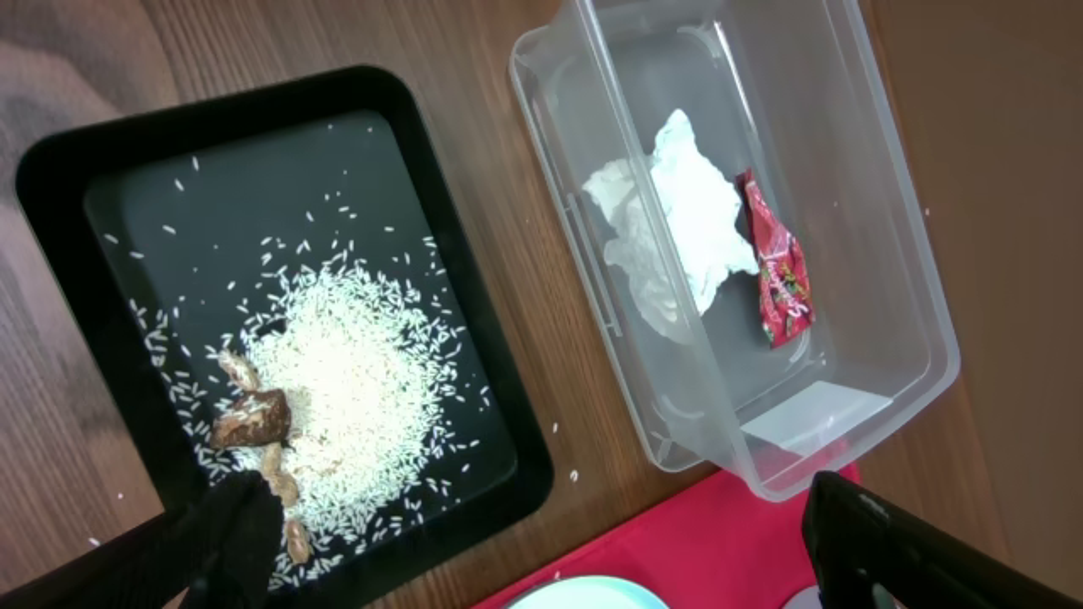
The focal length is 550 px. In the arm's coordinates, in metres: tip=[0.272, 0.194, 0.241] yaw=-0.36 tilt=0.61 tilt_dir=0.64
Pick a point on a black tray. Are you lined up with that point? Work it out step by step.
Black tray: pixel (457, 269)
Spot straight below the gripper: (393, 377)
Gap right in the image ≈ 0.037 m
Gap up in the image ≈ 0.066 m
Image right, in the arm's axes = (cos(yaw), sin(yaw)) = (cos(-0.36), sin(-0.36)) = (0.936, -0.352)
Image up, in the arm's axes = (-sin(yaw), cos(yaw)) = (0.352, 0.936)
Move = gap right × image right + gap up × image up = 0.037 × (0.936, -0.352) + 0.066 × (0.352, 0.936) = (0.058, 0.049) m
Goal = tip + move = (0.272, 0.194) + (0.058, 0.049) = (0.330, 0.243) m
Distance to move = √(0.058² + 0.049²) = 0.076 m
Lined up (within 0.02 m)? 0.076 ≥ 0.02, so no
